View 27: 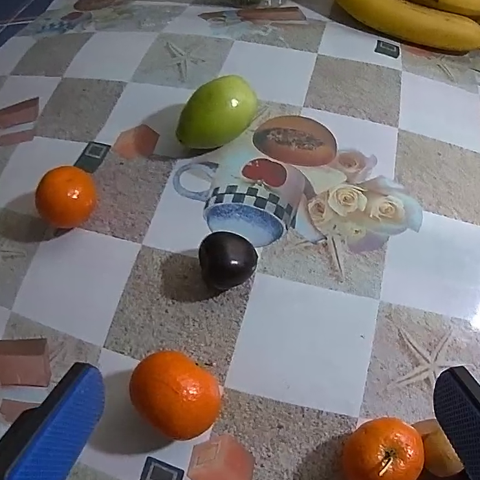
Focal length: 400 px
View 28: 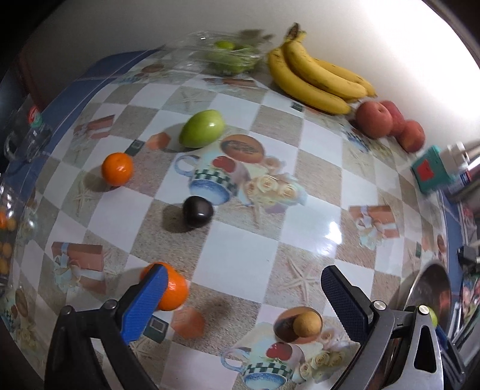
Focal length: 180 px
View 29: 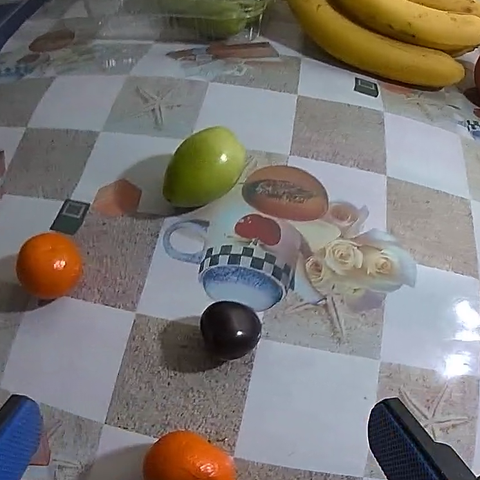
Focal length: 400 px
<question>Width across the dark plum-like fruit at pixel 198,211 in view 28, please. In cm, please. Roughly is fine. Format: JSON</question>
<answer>{"answer_cm": 3}</answer>
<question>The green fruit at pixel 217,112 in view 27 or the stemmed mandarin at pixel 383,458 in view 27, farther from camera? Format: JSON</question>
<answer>{"answer": "green fruit"}</answer>
